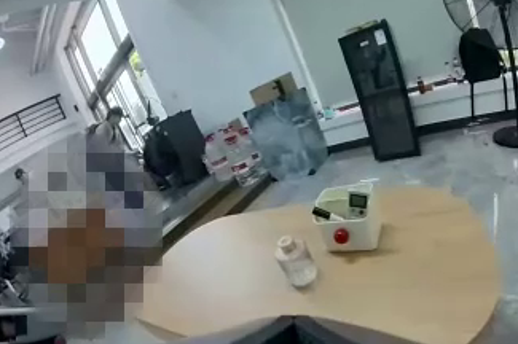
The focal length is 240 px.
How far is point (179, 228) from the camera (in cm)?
204.6
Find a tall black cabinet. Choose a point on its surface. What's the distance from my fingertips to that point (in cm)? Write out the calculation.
Where the fingertips would meet: pixel (280, 310), depth ≈ 10.7 cm
Tall black cabinet: pixel (378, 91), depth ≈ 172.9 cm
Forward = object depth − fingertip depth = 172.9 − 10.7 = 162.2 cm
Right of the fingertips ≈ 65.6 cm
Down from the fingertips ≈ -87.3 cm
Straight-line distance = √(forward² + right² + down²) = √(162.2² + 65.6² + (-87.3)²) = 195.5 cm
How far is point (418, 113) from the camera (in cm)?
215.5
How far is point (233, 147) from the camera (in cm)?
246.7
